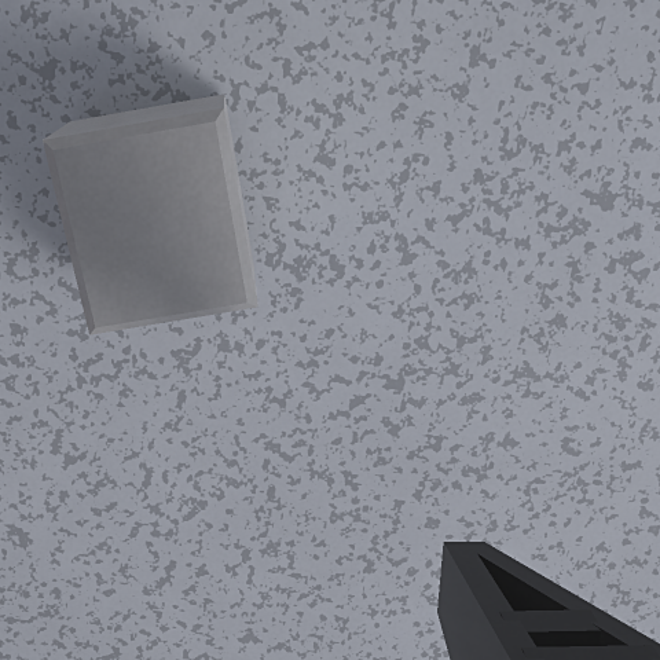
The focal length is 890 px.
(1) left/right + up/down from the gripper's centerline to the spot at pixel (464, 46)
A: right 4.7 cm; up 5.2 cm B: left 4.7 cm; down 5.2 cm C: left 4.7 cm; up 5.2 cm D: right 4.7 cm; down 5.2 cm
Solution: A
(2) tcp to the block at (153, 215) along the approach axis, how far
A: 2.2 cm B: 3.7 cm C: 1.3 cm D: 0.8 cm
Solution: B
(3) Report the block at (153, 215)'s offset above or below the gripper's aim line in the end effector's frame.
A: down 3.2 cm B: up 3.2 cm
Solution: B
